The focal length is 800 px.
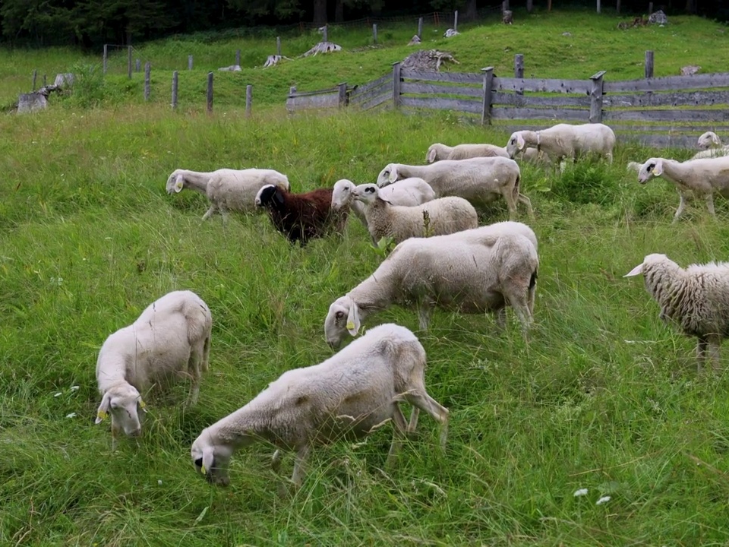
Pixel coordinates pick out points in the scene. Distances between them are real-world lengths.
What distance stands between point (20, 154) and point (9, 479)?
7918 millimetres

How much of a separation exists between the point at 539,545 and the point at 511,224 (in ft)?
9.95

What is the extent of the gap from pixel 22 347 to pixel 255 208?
338 centimetres

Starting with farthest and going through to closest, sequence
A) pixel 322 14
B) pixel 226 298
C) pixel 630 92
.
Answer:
pixel 322 14
pixel 630 92
pixel 226 298

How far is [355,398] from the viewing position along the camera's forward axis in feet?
13.1

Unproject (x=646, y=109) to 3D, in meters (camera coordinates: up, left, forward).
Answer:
(2.61, -4.47, 12.92)

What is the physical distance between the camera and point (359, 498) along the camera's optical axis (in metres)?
3.51

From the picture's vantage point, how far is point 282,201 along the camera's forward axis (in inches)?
309

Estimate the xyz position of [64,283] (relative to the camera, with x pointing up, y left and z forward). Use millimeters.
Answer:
(-86, 2516, 6601)

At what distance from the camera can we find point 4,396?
17.1 feet

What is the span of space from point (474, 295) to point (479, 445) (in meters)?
1.80

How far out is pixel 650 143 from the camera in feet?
40.3

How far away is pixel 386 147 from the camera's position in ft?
36.0

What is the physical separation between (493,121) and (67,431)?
36.7 ft

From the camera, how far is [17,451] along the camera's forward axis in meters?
4.41

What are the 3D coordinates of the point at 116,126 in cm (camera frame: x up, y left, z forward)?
(237, 400, 1273)

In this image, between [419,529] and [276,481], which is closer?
[419,529]

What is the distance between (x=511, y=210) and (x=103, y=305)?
4387 mm

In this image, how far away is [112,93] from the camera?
65.7 feet

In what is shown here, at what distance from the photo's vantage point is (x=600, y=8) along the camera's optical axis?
1541 inches

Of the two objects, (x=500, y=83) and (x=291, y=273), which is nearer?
(x=291, y=273)

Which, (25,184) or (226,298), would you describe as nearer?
(226,298)

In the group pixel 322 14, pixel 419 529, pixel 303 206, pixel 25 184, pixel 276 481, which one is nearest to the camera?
pixel 419 529
